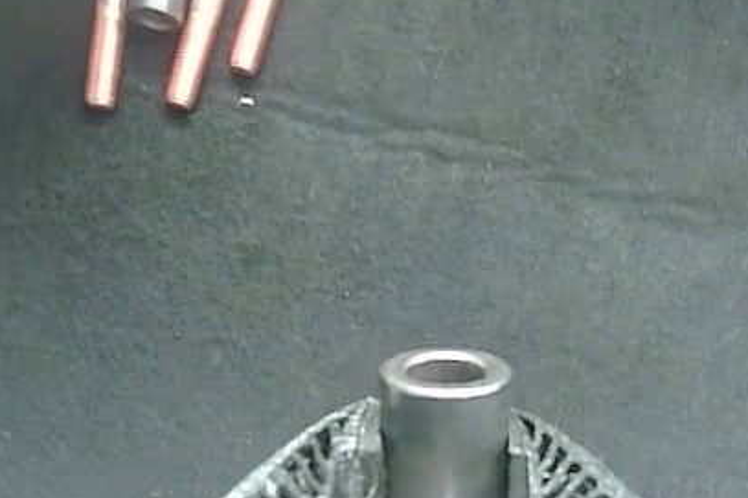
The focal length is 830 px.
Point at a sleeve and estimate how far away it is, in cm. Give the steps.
Pixel: (445, 449)
Opposite edges: (388, 486), (508, 486)
Size in the image = 508 - 388 = 120 px
Real size ≈ 1.8 cm
Depth = focal length * real size / size in the image = 830 * 1.8 / 120 = 12.4 cm
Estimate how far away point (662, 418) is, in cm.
27.3
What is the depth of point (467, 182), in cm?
27.9
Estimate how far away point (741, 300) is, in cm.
28.1
